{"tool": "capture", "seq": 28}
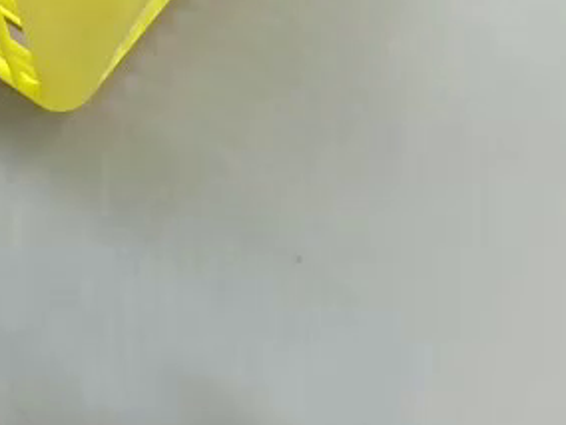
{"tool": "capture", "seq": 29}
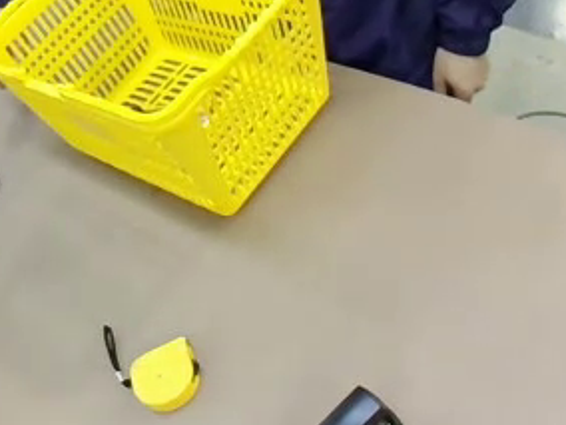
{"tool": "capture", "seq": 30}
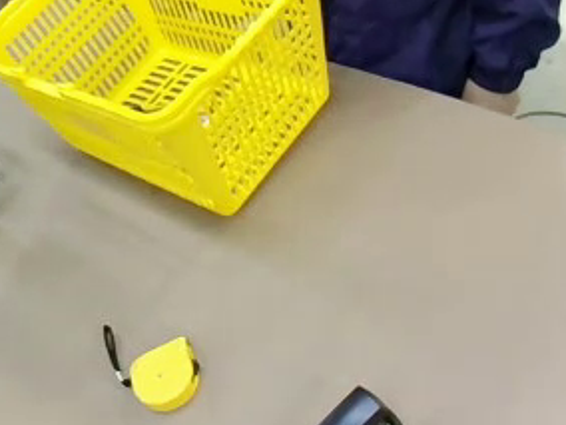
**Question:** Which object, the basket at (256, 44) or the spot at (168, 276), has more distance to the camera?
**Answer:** the spot at (168, 276)

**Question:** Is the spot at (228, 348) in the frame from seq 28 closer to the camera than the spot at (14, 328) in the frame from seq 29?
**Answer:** yes

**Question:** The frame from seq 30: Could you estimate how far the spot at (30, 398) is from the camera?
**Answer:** ~29.6 inches

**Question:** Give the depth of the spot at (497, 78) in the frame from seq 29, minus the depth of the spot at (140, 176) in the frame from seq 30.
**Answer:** 42.2 inches

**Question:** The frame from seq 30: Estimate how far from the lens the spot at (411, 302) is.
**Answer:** ~25.3 inches

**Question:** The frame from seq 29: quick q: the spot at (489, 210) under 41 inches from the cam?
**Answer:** yes

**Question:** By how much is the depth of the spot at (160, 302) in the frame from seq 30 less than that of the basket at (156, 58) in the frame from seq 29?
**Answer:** 7.5 inches

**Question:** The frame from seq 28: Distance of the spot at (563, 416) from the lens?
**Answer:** ~10.8 inches

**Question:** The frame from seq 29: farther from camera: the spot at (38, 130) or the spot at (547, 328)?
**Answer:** the spot at (38, 130)

